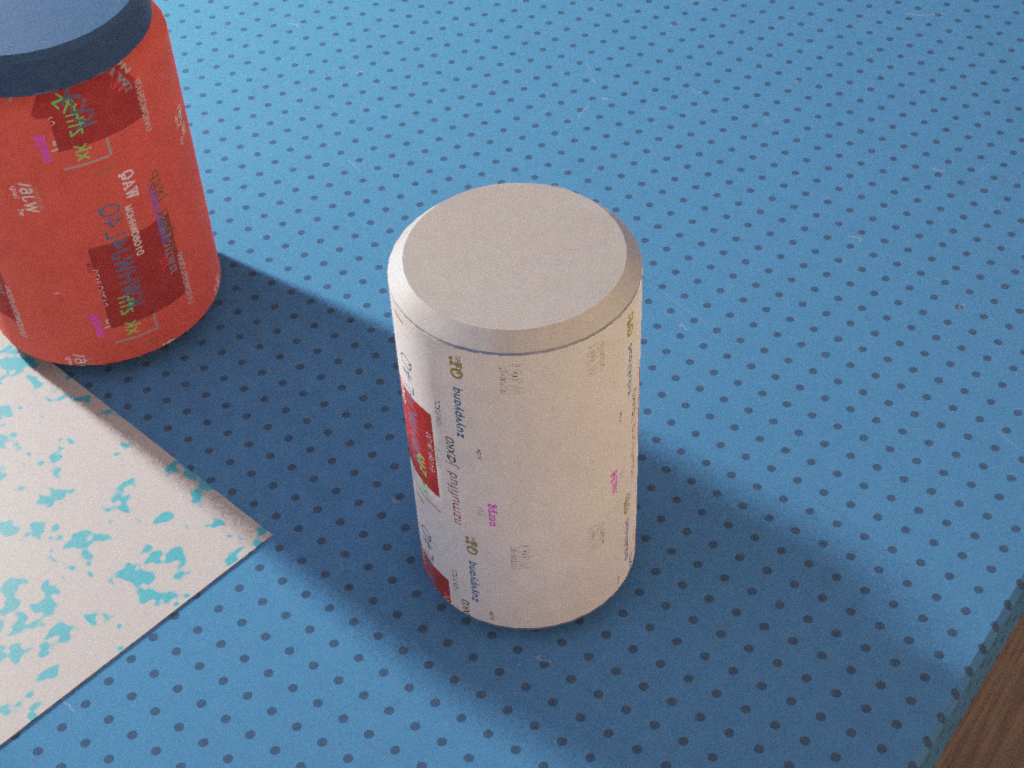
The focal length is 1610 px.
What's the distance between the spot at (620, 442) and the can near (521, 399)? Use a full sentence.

The distance separating the spot at (620, 442) and the can near (521, 399) is roughly 1.7 inches.

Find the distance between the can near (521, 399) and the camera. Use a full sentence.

Looking through the camera, the can near (521, 399) is about 16.0 inches away.

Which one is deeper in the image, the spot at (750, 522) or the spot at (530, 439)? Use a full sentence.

Measured from the camera, the farther of the spot at (530, 439) and the spot at (750, 522) is the spot at (750, 522).

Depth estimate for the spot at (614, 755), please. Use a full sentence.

Along the camera's viewing axis, the spot at (614, 755) is 17.7 inches out.

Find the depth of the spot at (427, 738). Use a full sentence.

The estimated depth of the spot at (427, 738) from the camera is 17.9 inches.

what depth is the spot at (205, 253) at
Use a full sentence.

Relative to the camera, the spot at (205, 253) sits at a depth of 22.3 inches.

